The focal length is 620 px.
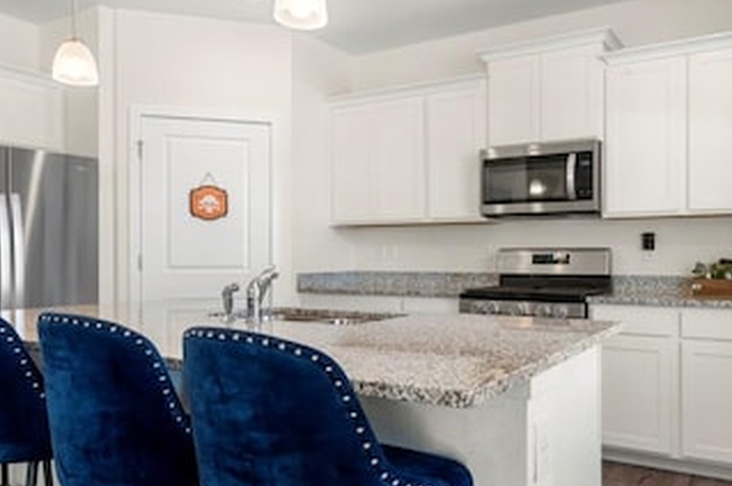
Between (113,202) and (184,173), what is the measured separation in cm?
48

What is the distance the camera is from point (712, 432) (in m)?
2.86

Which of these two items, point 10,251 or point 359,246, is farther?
point 359,246

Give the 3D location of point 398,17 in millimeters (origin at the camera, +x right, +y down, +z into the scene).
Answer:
(255, -1533, 4251)

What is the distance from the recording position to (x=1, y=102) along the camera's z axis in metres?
4.24

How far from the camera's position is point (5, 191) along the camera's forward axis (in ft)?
12.6

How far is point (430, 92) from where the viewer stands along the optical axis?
4.27 metres

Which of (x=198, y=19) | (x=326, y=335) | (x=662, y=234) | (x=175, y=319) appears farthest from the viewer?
(x=198, y=19)

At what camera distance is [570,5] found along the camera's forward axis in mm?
3891

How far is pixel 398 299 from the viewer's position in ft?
13.3

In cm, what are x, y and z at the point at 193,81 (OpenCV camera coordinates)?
(-112, -110, 446)

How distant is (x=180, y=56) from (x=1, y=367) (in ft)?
10.3

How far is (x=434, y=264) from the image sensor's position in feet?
15.1

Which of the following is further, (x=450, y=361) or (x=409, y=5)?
(x=409, y=5)

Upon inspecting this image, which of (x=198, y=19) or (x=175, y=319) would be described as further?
(x=198, y=19)

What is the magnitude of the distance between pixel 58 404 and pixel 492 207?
2.87m

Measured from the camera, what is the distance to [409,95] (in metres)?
4.38

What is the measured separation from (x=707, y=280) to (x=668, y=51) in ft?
4.25

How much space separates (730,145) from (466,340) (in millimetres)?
2381

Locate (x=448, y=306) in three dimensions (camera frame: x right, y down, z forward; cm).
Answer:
(55, 40, 385)

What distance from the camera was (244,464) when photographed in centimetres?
113

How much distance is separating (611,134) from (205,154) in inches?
106

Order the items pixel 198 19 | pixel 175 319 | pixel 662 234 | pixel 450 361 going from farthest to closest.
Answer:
pixel 198 19 → pixel 662 234 → pixel 175 319 → pixel 450 361
